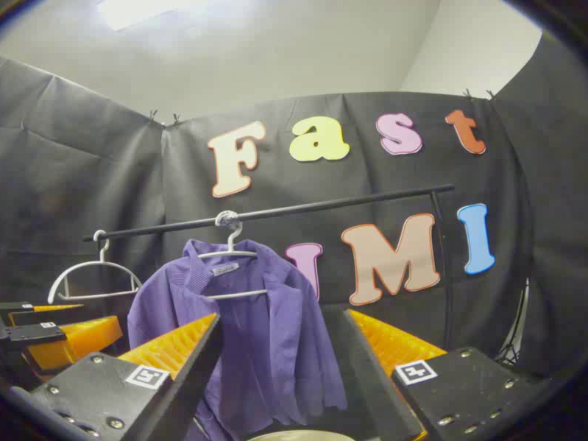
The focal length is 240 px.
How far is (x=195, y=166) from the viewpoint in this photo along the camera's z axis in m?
0.908

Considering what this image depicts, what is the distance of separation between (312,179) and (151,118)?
85.7 centimetres

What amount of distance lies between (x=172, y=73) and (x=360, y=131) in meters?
1.790

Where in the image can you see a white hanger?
[230, 253]

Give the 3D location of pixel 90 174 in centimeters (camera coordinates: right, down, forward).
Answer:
(-67.7, -17.6, 55.3)

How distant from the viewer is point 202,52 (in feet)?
4.351

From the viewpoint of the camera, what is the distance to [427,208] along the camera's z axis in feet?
2.500

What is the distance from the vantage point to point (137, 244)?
26.83 inches

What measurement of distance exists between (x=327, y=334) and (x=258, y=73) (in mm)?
2192

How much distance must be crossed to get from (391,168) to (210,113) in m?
0.985

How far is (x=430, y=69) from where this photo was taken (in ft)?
4.929

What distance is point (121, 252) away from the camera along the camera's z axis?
0.645 meters

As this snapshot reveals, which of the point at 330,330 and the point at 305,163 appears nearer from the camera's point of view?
the point at 330,330

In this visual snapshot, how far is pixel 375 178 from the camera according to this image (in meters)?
0.824

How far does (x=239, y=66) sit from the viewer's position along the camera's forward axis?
1.590 meters

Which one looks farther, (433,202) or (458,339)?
(458,339)

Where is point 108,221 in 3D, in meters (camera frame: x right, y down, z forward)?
(-0.612, 0.005, 0.601)

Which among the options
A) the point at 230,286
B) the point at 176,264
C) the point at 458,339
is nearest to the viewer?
the point at 176,264
